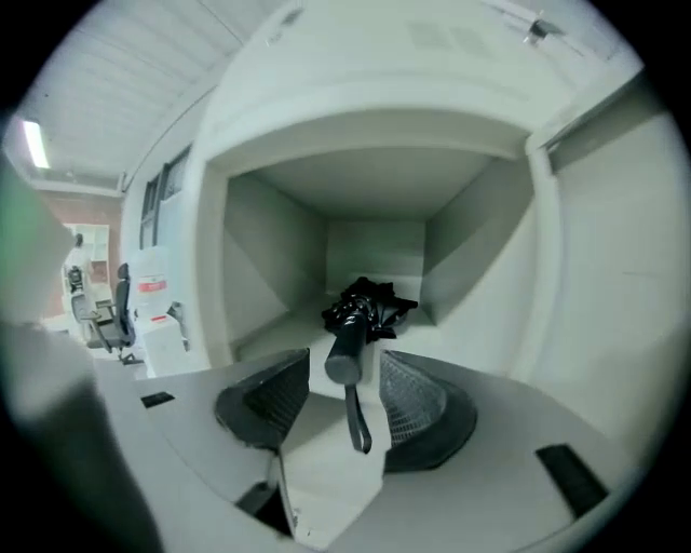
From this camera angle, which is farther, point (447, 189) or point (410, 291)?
point (410, 291)

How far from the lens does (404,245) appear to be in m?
0.436

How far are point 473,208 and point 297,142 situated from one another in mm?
221

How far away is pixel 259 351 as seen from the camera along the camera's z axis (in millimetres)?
198

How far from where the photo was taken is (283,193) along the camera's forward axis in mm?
268

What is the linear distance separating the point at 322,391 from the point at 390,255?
0.378 m

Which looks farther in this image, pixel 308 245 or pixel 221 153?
pixel 308 245

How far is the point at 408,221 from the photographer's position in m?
0.424

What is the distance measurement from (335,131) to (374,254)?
0.389 m

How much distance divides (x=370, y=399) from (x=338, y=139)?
0.728 ft

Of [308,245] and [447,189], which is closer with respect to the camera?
[447,189]

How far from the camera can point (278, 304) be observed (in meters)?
0.285

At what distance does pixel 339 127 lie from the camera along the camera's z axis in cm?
7.9

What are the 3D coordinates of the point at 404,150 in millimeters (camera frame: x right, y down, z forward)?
(59, -127, 139)

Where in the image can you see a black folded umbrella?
(363, 306)

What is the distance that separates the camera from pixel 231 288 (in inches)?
7.38

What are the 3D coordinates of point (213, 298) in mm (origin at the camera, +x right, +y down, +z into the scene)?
(-123, 23, 126)

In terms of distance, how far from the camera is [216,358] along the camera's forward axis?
0.127 meters
